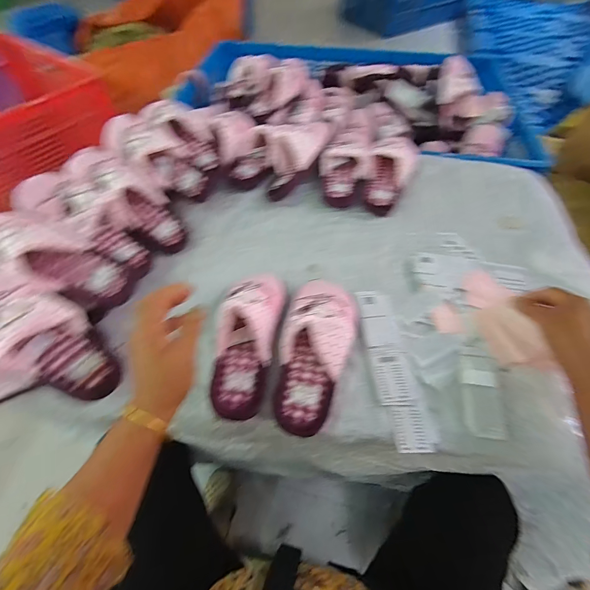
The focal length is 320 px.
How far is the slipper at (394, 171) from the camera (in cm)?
69.1
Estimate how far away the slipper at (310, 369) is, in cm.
45.4
